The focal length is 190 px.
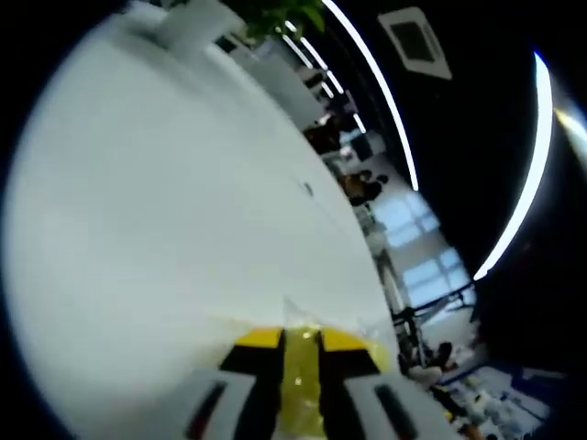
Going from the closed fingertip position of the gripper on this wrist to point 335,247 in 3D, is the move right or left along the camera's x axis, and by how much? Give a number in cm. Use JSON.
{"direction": "right", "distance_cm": 7.5}

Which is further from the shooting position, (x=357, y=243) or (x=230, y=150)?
(x=357, y=243)

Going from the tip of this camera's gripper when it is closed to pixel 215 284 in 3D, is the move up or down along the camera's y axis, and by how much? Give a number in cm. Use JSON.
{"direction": "up", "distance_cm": 2.0}

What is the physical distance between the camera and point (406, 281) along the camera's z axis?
153.07 inches

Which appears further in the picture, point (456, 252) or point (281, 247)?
point (456, 252)

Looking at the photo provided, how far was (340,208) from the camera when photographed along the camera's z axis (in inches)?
29.04

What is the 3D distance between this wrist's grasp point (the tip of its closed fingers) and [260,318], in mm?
34

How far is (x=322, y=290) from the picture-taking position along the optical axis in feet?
0.852

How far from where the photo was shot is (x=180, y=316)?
3.31 inches

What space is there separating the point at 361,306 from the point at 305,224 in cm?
23.8

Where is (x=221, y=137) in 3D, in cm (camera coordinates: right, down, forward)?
(-9.9, -12.5, 19.9)

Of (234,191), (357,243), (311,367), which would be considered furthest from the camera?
(357,243)

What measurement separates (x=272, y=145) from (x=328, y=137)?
1776mm

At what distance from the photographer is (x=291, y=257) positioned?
0.225m

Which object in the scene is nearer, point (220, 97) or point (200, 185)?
point (200, 185)

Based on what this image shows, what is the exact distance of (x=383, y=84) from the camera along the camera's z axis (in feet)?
8.553

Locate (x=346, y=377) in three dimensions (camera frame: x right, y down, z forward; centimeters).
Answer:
(1.9, 5.7, 6.3)

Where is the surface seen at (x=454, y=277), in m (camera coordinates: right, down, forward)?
(3.526, 0.872, 3.325)

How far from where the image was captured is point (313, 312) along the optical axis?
21.2 centimetres

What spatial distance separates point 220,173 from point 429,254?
16.017 ft

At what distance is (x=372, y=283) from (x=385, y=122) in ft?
17.675

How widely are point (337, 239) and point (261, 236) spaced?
30.2 cm

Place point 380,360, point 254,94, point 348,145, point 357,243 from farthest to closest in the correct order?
point 348,145 → point 357,243 → point 254,94 → point 380,360

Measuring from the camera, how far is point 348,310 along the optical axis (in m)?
0.319

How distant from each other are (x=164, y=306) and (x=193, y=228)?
5.9 centimetres

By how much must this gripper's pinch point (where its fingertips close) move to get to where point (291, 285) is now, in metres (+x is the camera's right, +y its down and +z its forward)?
(-0.008, -0.002, 0.074)

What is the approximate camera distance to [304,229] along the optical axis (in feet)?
0.980
